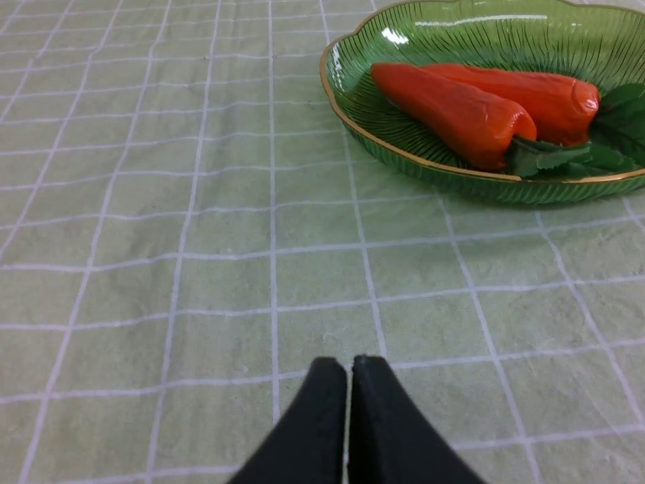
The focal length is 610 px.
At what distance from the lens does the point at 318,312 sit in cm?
29.3

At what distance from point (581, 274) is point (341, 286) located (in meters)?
0.119

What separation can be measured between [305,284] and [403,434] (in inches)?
8.76

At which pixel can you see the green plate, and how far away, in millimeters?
[373,112], 414 millimeters

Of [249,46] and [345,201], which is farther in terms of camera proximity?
[249,46]

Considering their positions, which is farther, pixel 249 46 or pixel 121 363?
pixel 249 46

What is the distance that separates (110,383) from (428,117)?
23.9cm

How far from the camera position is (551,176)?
30.5 cm

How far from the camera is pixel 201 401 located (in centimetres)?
25.9

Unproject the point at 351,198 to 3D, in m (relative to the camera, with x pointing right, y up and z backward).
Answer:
(0.017, 0.025, -0.357)

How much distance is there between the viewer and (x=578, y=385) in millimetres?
257

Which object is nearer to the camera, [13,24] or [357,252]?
[357,252]

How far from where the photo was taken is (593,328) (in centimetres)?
27.9

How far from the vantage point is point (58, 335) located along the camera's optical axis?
0.948 ft

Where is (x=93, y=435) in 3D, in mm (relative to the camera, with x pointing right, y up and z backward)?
(-92, -78, -249)

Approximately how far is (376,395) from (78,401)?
0.665 ft

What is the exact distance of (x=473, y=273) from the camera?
0.308 metres

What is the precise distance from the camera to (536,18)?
0.457 meters
